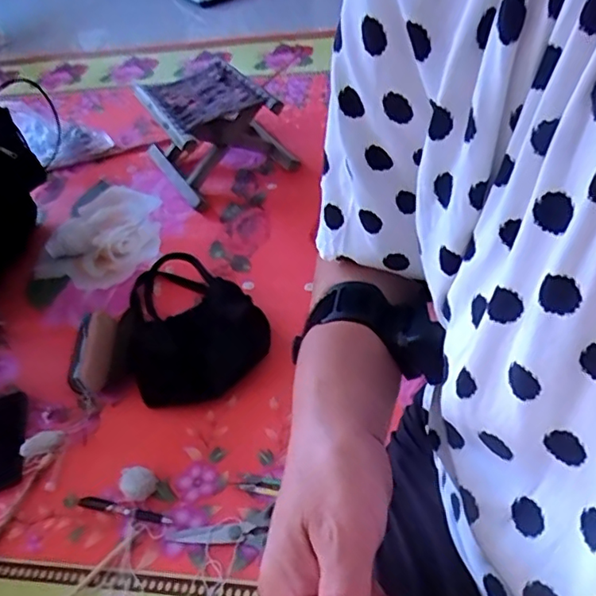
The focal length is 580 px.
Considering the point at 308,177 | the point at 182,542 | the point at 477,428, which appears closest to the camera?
the point at 477,428

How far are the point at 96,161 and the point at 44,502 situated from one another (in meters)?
0.808

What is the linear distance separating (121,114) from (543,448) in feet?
4.671

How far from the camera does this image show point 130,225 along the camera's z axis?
1.177 m

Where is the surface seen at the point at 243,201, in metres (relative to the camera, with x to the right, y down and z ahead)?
(-0.111, -0.198, 1.179)

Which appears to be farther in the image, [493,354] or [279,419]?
[279,419]

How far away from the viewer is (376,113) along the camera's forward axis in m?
0.293

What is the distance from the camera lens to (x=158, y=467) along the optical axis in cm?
78.6

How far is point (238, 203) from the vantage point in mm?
1175

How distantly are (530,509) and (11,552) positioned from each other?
71.0 cm

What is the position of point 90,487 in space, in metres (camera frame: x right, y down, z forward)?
(-0.279, 0.255, 0.777)

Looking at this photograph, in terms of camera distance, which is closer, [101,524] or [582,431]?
[582,431]

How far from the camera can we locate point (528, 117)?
0.685 ft

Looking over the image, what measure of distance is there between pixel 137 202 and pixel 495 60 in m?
1.087

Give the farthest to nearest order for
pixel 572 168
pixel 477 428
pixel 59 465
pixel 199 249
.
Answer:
pixel 199 249 → pixel 59 465 → pixel 477 428 → pixel 572 168

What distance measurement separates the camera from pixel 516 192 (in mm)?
222

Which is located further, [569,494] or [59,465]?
[59,465]

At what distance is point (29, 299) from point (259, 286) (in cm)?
40.9

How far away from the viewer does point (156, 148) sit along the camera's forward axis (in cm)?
126.4

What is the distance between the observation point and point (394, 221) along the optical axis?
1.129 feet

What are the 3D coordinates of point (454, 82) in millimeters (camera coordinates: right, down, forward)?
(63, -87, 233)

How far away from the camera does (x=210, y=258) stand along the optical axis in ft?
3.470

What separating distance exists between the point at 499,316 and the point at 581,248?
0.049 m
